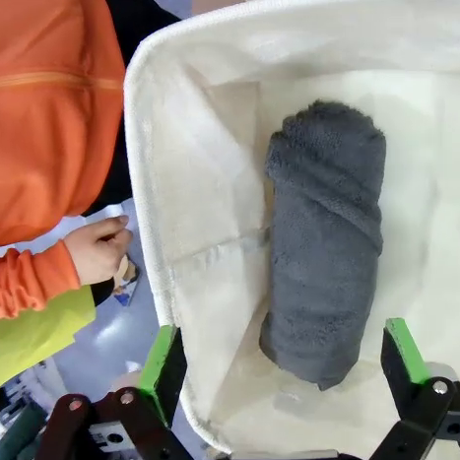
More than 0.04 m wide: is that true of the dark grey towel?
yes
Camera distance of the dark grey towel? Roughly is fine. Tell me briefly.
I'd say 0.21 m.
